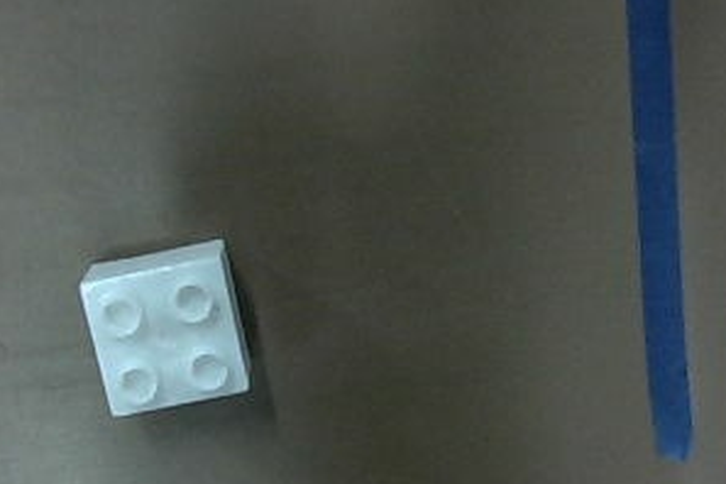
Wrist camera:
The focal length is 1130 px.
Could you tell me whether the block would fit into a gap 2 cm wide? (Y/N)
N
